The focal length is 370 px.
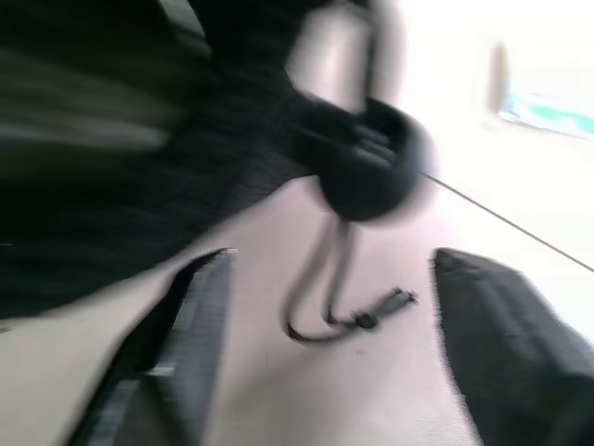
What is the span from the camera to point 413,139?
0.284 feet

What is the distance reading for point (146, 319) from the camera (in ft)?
0.223

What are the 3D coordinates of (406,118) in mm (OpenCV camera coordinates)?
(28, -26, 89)

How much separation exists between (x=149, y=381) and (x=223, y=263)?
3.2 cm

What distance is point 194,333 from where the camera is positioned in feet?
0.217

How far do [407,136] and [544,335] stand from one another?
0.162 ft

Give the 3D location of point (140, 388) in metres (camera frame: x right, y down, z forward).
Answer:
(-0.024, 0.026, 0.057)

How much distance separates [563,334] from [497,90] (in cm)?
21.6

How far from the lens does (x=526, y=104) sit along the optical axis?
22.0 cm

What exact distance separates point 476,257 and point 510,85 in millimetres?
203

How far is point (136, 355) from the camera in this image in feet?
0.197

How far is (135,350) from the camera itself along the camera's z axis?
0.061m

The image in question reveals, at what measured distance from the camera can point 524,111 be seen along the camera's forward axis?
0.713 ft

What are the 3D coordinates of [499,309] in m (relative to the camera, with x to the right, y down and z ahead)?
(0.038, 0.016, 0.067)

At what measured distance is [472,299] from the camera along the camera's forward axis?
0.074 m

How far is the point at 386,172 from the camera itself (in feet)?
0.272
